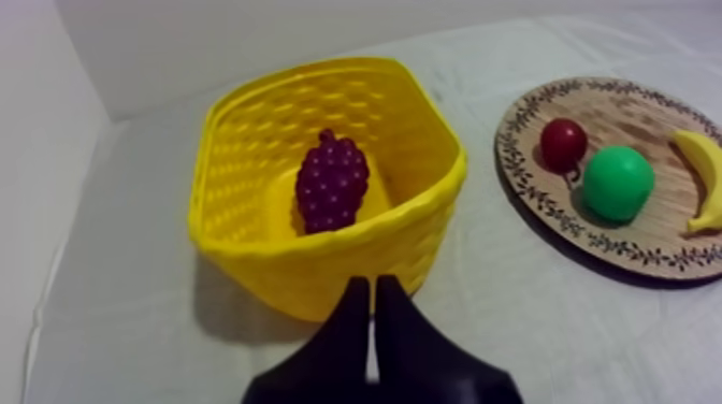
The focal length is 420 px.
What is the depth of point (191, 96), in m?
0.645
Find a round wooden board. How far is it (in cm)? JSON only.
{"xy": [634, 103], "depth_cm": 44.4}
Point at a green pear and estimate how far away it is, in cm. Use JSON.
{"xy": [618, 184], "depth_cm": 30.3}
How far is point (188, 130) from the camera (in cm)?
56.5
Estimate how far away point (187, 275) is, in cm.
37.4
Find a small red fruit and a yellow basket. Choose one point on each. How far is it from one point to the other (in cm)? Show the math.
Small red fruit: at (563, 143), depth ≈ 36.7 cm
Yellow basket: at (270, 269), depth ≈ 23.9 cm
Difference in the image plane ≈ 26.9 cm
Depth difference = 36.7 - 23.9 = 12.8 cm
Total distance = √(difference in the image plane² + depth difference²) = √(26.9² + 12.8²) = 29.8 cm
